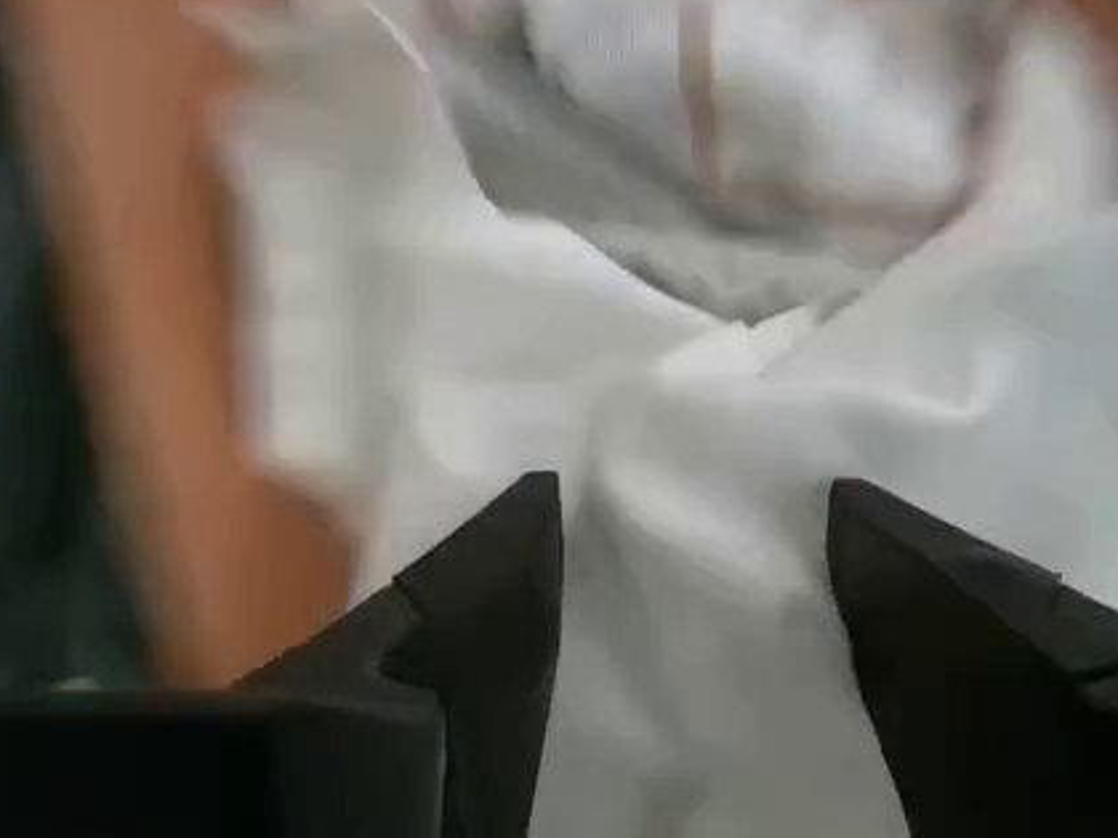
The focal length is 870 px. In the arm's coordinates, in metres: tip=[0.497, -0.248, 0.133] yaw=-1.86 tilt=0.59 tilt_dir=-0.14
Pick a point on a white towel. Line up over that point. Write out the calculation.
White towel: at (690, 506)
Spot straight below the gripper: (699, 510)
Gap right in the picture: about -0.001 m
Gap up in the picture: about 0.001 m
Picture right, in the arm's axes = (cos(yaw), sin(yaw)) = (cos(-1.86), sin(-1.86)) = (-0.285, -0.958)
Picture up, in the arm's axes = (-sin(yaw), cos(yaw)) = (0.958, -0.285)
Move = gap right * picture right + gap up * picture up = -0.001 * (-0.285, -0.958) + 0.001 * (0.958, -0.285) = (0.001, 0.001) m
Target = tip + move = (0.497, -0.248) + (0.001, 0.001) = (0.498, -0.247) m
Length of the move = sqrt(0.001^2 + 0.001^2) = 0.001 m
Already lined up (within 0.02 m)? 0.001 < 0.02, so yes
